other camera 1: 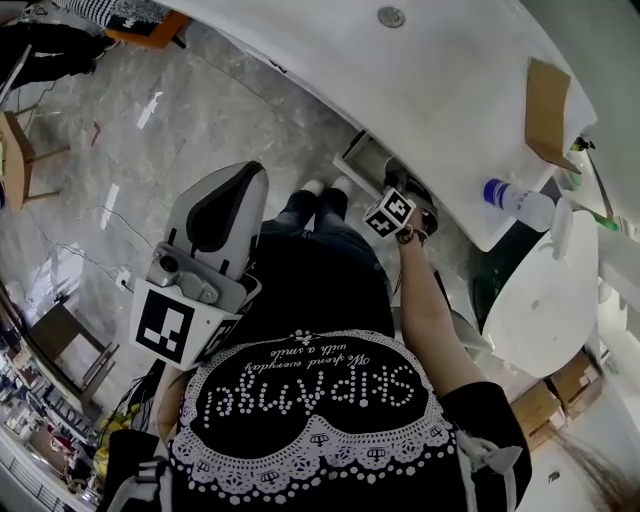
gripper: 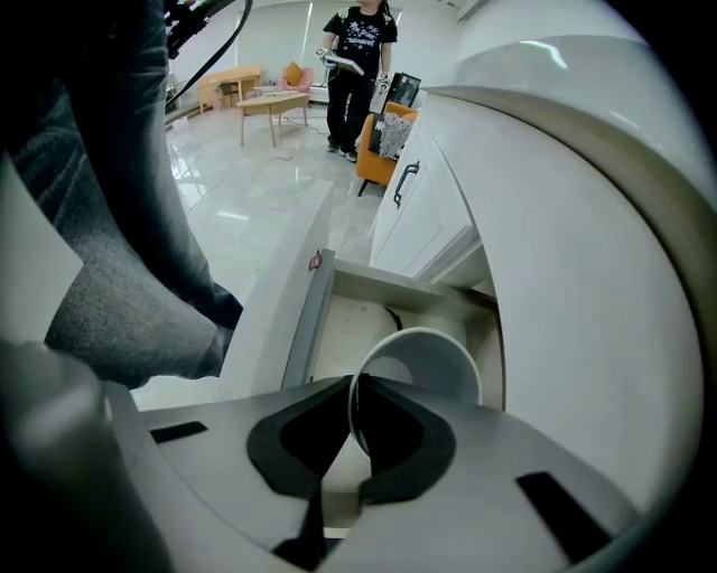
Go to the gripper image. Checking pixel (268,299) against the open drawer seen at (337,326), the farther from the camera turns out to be the open drawer seen at (337,326).
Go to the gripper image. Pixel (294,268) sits 8 cm from the camera.
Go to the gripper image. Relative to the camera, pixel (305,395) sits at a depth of 7 cm.
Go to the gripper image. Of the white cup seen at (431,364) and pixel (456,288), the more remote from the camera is pixel (456,288).
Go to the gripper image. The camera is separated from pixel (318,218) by 11 cm.
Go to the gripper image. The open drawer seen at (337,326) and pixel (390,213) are 46 cm apart.
